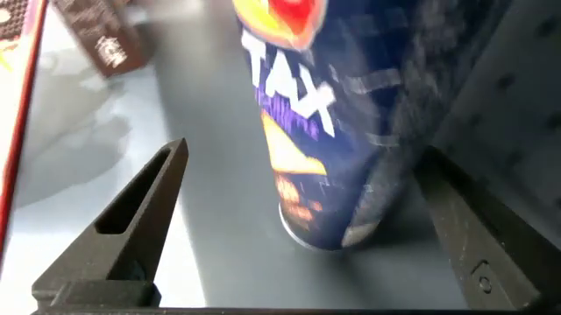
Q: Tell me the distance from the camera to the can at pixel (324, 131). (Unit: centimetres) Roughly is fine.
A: About 8 centimeters.
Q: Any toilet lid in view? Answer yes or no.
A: No.
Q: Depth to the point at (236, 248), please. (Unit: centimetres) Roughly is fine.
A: About 19 centimeters.
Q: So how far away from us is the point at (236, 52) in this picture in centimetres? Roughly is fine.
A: About 30 centimeters.
